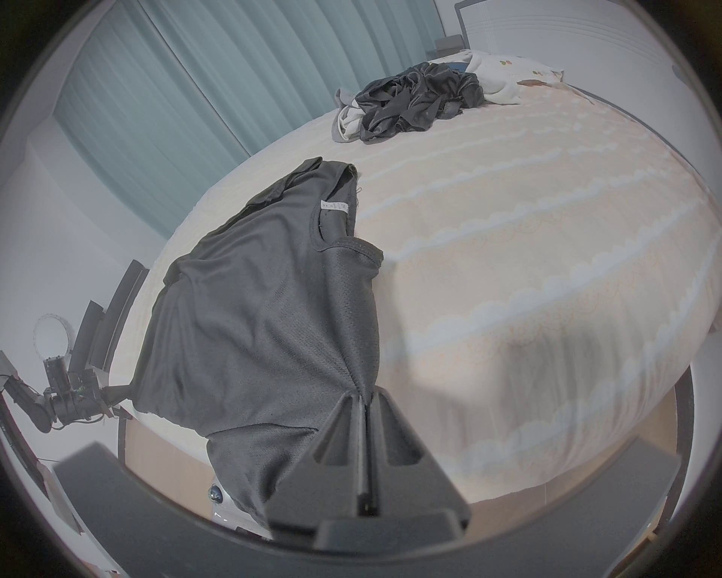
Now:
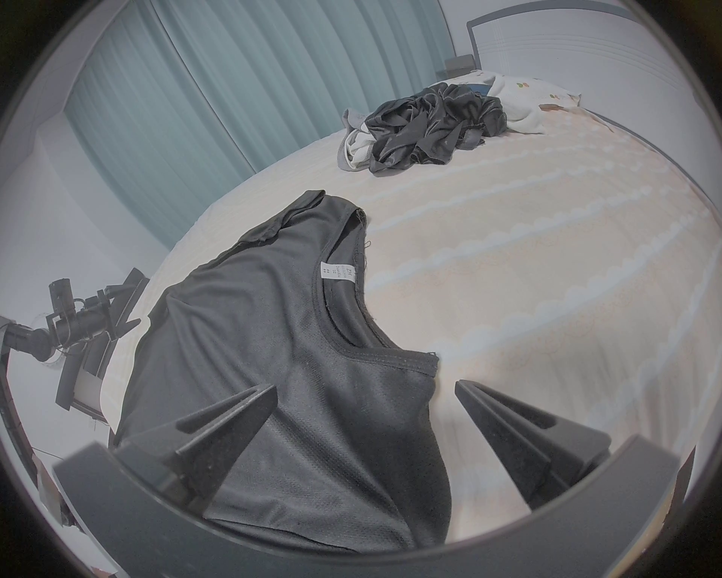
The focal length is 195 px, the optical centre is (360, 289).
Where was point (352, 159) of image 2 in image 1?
[345, 132]
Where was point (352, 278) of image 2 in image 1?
[345, 210]
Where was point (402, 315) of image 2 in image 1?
[385, 228]
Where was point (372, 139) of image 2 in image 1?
[362, 113]
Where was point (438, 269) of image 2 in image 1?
[413, 198]
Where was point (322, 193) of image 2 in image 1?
[319, 159]
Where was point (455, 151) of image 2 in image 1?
[435, 121]
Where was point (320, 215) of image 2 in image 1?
[318, 174]
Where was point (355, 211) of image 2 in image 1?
[348, 166]
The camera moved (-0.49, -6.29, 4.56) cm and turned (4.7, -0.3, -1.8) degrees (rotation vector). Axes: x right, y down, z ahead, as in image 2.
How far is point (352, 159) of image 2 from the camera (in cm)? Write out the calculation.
Match in image 1: (345, 132)
Lens distortion: too large to triangulate
Depth ≈ 34.4 cm
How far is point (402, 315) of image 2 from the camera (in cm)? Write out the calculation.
Match in image 1: (385, 228)
Lens distortion: small
Without the rotation = (385, 228) rotated by (-4.7, 0.3, 1.8) degrees = (387, 246)
Parallax in y = 246 - 315 = -69 px
Pixels from centre = 246 - 289 = -43 px
Depth = (focal length * move down - pixels from centre * move ahead) / parallax = (195 * (-6.29) - (-43) * 4.56) / (-69) = (-1226.55 - (-196.08)) / (-69) = -1030.47 / (-69) = 14.9 cm
